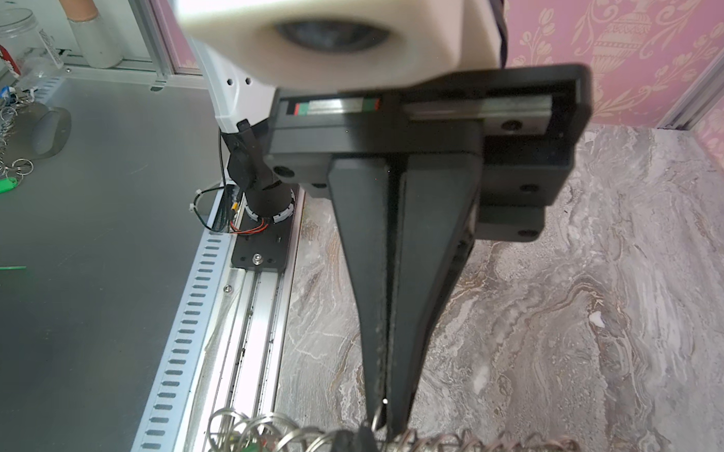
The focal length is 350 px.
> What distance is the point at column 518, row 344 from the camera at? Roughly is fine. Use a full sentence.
The point at column 518, row 344 is at a depth of 0.41m.
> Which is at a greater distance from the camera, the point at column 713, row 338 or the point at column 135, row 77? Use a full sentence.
Out of the point at column 713, row 338 and the point at column 135, row 77, the one further from the camera is the point at column 135, row 77.
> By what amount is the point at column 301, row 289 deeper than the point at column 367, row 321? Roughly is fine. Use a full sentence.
The offset in depth of the point at column 301, row 289 relative to the point at column 367, row 321 is 0.33m.
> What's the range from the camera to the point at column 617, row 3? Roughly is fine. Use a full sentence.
The point at column 617, row 3 sits 0.60m from the camera.
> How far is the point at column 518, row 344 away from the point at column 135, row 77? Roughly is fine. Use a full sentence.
A straight line from the point at column 518, row 344 to the point at column 135, row 77 would be 0.77m long.
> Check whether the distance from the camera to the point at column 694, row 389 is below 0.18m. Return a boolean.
False
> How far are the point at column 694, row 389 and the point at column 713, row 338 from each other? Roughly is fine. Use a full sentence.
The point at column 694, row 389 and the point at column 713, row 338 sit about 0.08m from each other.
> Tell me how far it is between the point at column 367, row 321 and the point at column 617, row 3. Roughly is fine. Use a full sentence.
The direct distance between the point at column 367, row 321 and the point at column 617, row 3 works out to 0.74m.
